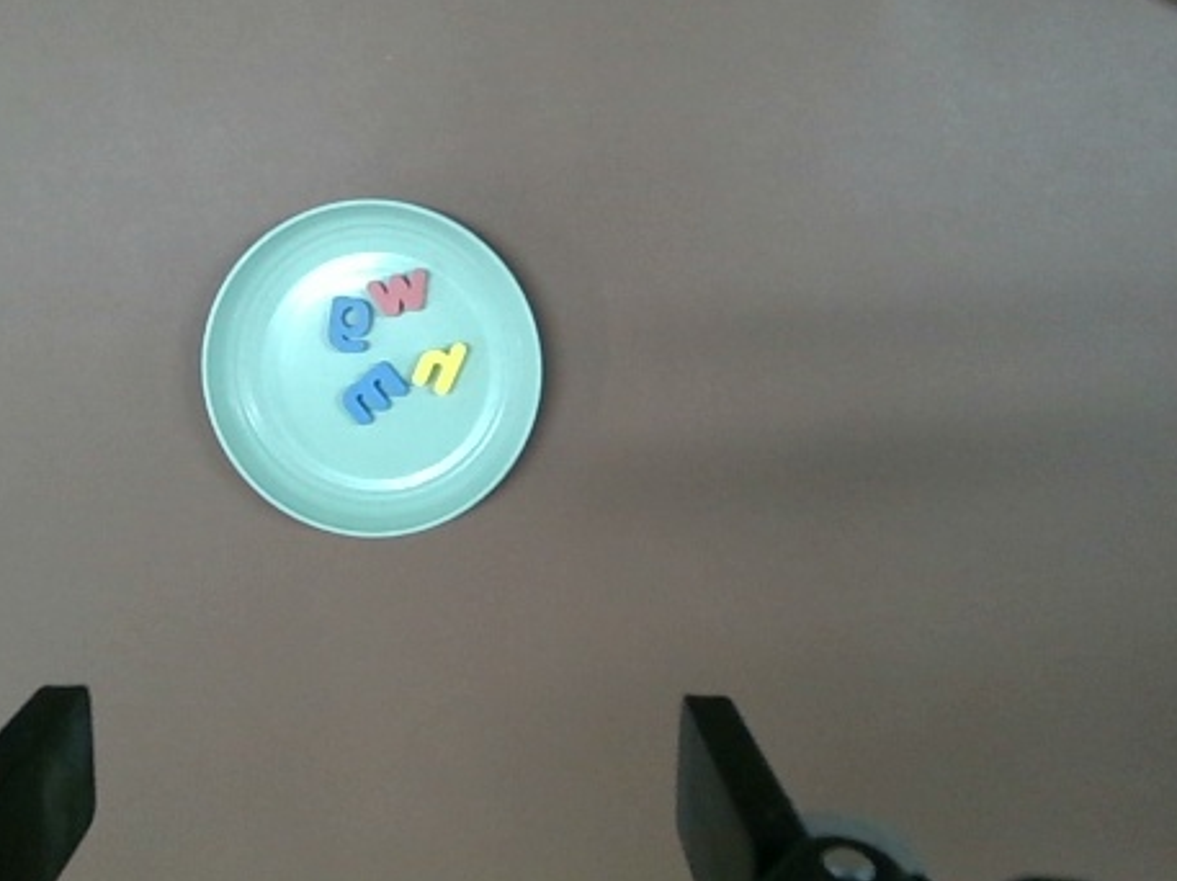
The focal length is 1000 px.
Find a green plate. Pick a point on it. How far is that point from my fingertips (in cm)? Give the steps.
Where the fingertips would meet: at (388, 743), depth ≈ 16.4 cm
Green plate: at (261, 434), depth ≈ 60.6 cm
Ahead = object depth − fingertip depth = 60.6 − 16.4 = 44.2 cm
Right of the fingertips ≈ -10.5 cm
Down from the fingertips ≈ -2.1 cm
Total distance = √(ahead² + right² + down²) = √(44.2² + (-10.5)² + (-2.1)²) = 45.5 cm
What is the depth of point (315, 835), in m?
0.649
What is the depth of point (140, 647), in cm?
63.6
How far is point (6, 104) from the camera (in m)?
0.597
